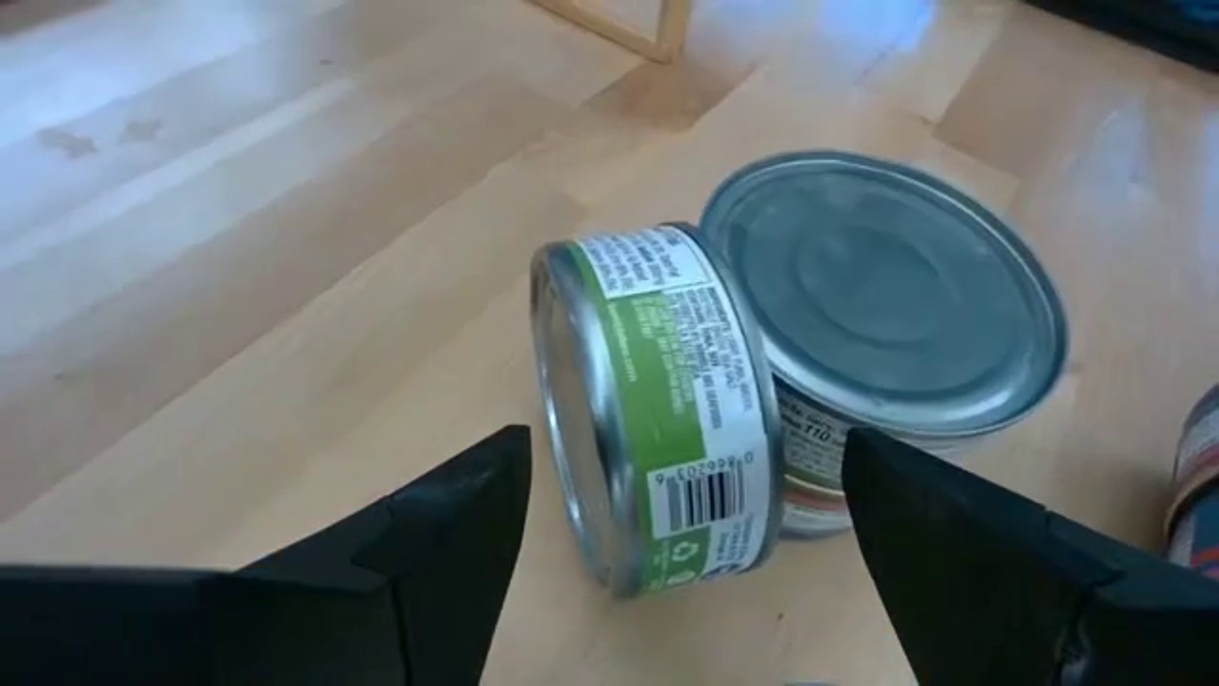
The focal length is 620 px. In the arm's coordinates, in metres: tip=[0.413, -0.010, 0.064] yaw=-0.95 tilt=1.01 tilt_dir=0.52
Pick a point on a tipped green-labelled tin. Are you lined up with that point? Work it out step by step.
Tipped green-labelled tin: at (648, 412)
Spot straight below the gripper: (671, 456)
Gap right in the picture ≈ -0.005 m
Gap up in the picture ≈ 0.006 m
Picture right, in the arm's axes = (cos(yaw), sin(yaw)) = (cos(-0.95), sin(-0.95)) = (0.582, -0.813)
Picture up, in the arm's axes = (-sin(yaw), cos(yaw)) = (0.813, 0.582)
Move = gap right · picture right + gap up · picture up = -0.005 · (0.582, -0.813) + 0.006 · (0.813, 0.582) = (0.002, 0.008) m
New position = tip + move = (0.413, -0.010) + (0.002, 0.008) = (0.415, -0.002) m
Length of the move = √(0.002² + 0.008²) = 0.008 m
Lined up (within 0.02 m)? 0.008 < 0.02, so yes
